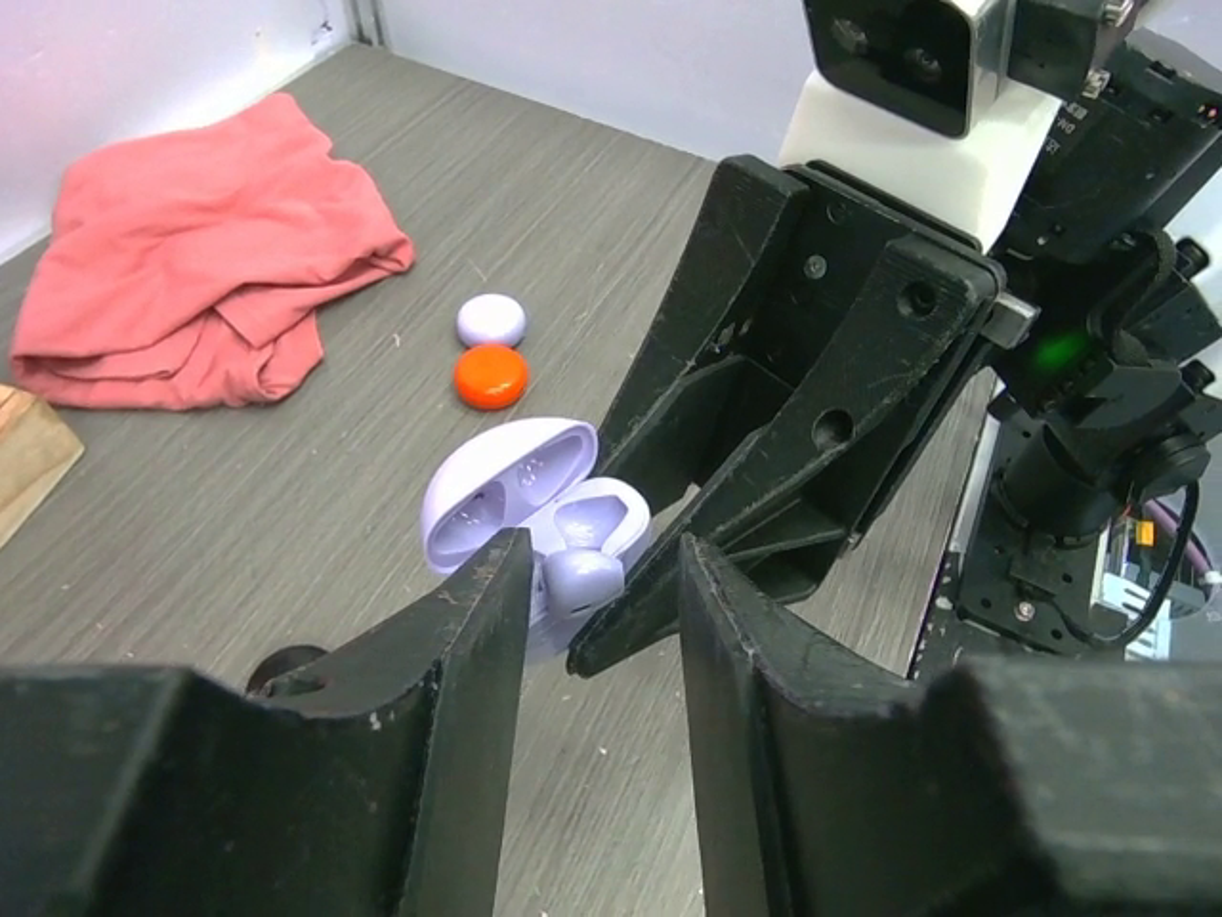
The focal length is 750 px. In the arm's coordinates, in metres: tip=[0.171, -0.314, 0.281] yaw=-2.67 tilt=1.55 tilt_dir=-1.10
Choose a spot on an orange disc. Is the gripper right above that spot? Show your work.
Orange disc: at (489, 373)
Going straight down, the gripper lands at: (599, 573)
Offset right in the picture ≈ -0.072 m
Offset up in the picture ≈ 0.273 m
Picture right, in the arm's axes = (cos(yaw), sin(yaw)) = (cos(-2.67), sin(-2.67)) = (-0.891, -0.454)
Picture up, in the arm's axes = (-sin(yaw), cos(yaw)) = (0.454, -0.891)
Move = offset right × picture right + offset up × picture up = -0.072 × (-0.891, -0.454) + 0.273 × (0.454, -0.891) = (0.188, -0.211) m
Goal = tip + move = (0.171, -0.314) + (0.188, -0.211) = (0.359, -0.525) m
Length of the move = √(0.188² + (-0.211)²) = 0.283 m
Lined up (within 0.02 m)? 0.283 ≥ 0.02, so no
